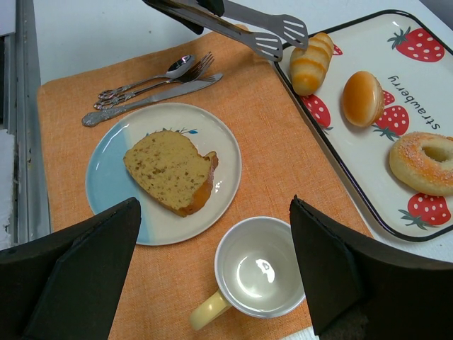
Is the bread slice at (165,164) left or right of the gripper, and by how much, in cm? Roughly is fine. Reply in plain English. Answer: Measured left/right from the fingertips, the bread slice at (165,164) sits 7 centimeters left.
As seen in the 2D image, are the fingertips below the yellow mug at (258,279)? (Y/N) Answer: N.
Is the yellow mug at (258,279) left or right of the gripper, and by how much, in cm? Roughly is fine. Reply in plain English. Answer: Measured left/right from the fingertips, the yellow mug at (258,279) sits 4 centimeters right.
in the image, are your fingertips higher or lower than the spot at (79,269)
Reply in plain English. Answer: In the image, the fingertips appear higher than the spot at (79,269).
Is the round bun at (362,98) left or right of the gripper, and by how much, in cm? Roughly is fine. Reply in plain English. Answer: Measured left/right from the fingertips, the round bun at (362,98) sits 19 centimeters right.
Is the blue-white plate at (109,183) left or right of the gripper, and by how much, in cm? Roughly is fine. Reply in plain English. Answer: Measured left/right from the fingertips, the blue-white plate at (109,183) sits 15 centimeters left.
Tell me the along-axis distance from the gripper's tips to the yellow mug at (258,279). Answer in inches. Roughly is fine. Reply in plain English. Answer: Along where the gripper points, the separation between its tips and the yellow mug at (258,279) is 1 inch.
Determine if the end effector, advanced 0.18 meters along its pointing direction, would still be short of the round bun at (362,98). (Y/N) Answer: Y
